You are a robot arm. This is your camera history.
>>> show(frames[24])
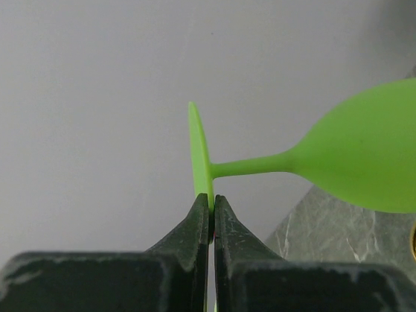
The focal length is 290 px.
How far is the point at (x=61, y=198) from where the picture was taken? 44.7 centimeters
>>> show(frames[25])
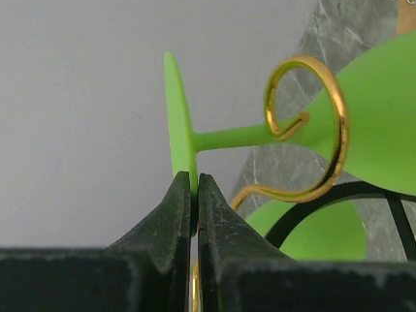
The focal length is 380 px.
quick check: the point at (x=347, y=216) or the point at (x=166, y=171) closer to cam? The point at (x=347, y=216)
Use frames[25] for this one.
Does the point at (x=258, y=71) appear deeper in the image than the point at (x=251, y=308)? Yes
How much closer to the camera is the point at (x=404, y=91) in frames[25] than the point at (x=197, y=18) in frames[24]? 16.3 centimeters
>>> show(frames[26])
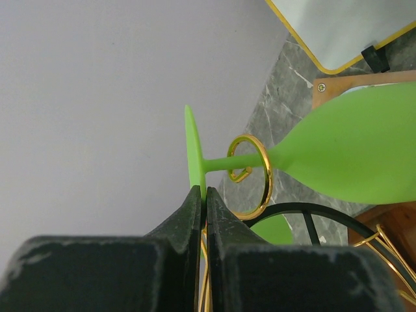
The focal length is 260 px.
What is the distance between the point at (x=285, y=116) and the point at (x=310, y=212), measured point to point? 21.5 centimeters
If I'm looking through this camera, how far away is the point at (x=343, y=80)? 34.4 centimeters
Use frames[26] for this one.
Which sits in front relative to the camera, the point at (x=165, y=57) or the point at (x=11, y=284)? The point at (x=11, y=284)
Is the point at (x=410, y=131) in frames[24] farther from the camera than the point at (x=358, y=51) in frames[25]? No
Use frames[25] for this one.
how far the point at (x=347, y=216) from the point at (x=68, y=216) 42.8 centimeters
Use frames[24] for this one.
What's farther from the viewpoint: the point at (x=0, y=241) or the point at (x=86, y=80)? The point at (x=0, y=241)
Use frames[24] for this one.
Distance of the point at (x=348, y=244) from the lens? 45.4 centimeters
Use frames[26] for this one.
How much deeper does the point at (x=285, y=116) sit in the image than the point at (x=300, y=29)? 12.9 centimeters
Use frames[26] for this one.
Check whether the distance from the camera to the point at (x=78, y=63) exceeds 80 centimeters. No
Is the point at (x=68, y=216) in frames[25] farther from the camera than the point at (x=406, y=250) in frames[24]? Yes
